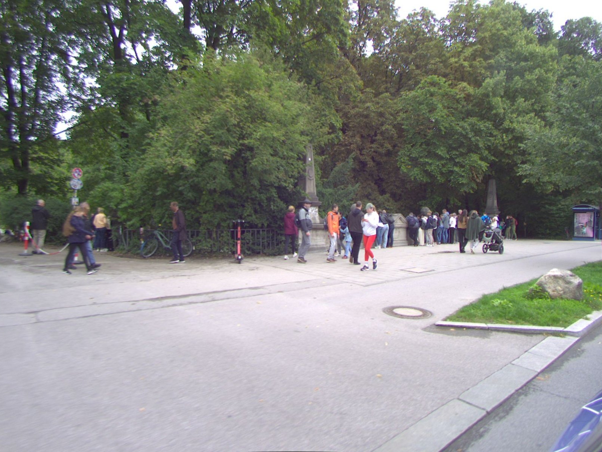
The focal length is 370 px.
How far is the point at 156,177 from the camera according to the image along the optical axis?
1247 centimetres

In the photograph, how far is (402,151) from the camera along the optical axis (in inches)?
992

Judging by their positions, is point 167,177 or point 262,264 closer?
point 262,264

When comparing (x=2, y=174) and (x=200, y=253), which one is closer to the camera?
(x=200, y=253)

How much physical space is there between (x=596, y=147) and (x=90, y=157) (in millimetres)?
32181

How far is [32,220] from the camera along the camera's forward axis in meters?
11.7

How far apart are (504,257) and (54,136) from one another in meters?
29.3

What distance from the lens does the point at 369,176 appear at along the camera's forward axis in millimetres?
30158

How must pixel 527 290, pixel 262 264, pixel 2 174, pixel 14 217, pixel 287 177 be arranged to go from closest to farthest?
pixel 527 290 → pixel 262 264 → pixel 287 177 → pixel 14 217 → pixel 2 174

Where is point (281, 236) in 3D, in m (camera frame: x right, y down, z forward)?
(-0.71, 0.36, 13.51)

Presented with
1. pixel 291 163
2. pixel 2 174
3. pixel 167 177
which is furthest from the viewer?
pixel 2 174

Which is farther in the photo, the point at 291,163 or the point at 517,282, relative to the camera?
the point at 291,163

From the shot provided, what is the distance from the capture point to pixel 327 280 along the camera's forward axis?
815 cm

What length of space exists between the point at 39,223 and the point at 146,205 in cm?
323

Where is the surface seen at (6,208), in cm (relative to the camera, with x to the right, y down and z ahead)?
(-1405, -78, 1757)

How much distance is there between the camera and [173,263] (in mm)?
10301

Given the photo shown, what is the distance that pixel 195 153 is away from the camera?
34.5ft

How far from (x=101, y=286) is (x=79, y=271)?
216 cm

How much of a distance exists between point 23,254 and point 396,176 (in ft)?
77.6

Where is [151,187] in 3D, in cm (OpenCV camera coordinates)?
(-527, -130, 1309)

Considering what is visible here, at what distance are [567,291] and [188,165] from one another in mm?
10100

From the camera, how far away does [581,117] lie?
1138cm

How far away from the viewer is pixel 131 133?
15.1m
